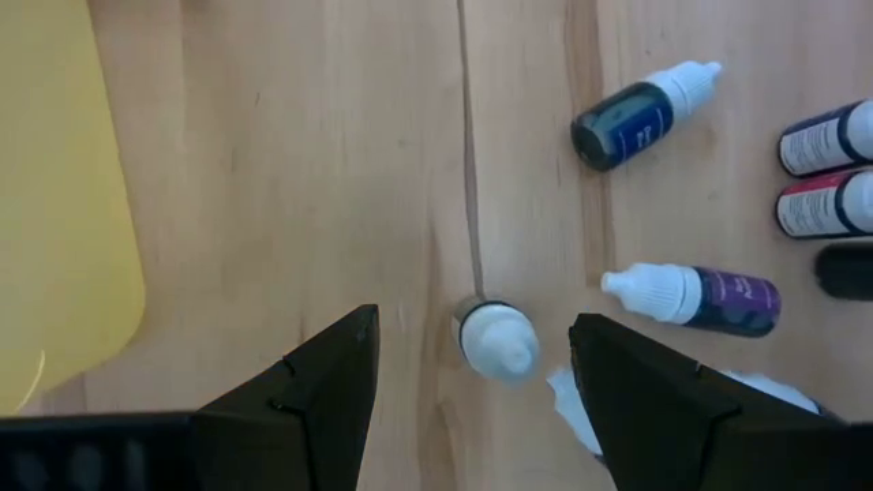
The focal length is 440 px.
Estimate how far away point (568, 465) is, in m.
0.138
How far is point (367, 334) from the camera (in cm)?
9.0
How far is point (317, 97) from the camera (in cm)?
13.6
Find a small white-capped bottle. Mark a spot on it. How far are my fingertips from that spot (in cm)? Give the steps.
Where the fingertips would meet: at (481, 326), depth ≈ 11.0 cm
Small white-capped bottle: at (493, 329), depth ≈ 9.9 cm
Forward = object depth - fingertip depth = 9.9 - 11.0 = -1.1 cm
Right of the fingertips ≈ 0.2 cm
Down from the fingertips ≈ -0.1 cm
Total distance = √(forward² + right² + down²) = √((-1.1)² + 0.2² + (-0.1)²) = 1.1 cm
